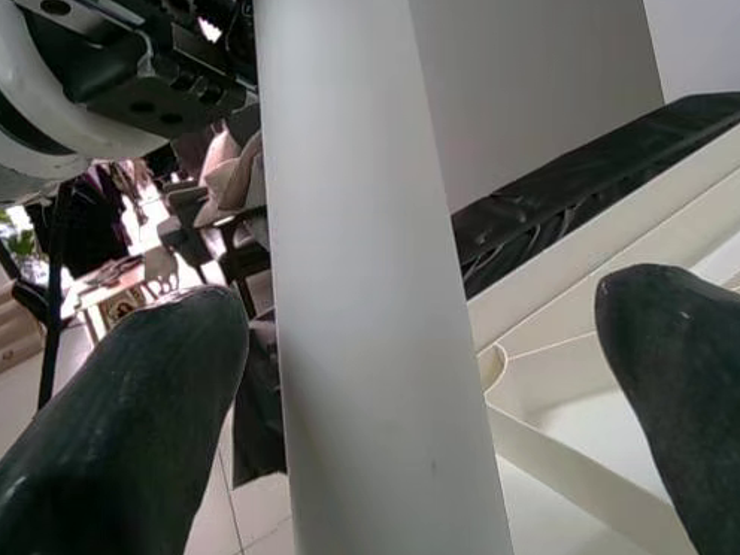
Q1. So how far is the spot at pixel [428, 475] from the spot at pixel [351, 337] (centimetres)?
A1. 2.3

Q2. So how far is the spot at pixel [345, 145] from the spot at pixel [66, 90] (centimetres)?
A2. 11.2

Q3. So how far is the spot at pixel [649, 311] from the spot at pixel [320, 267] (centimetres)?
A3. 5.1

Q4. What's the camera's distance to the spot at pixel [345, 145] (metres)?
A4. 0.104

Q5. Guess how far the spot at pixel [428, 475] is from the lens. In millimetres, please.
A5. 89

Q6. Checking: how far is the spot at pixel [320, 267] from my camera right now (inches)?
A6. 3.9

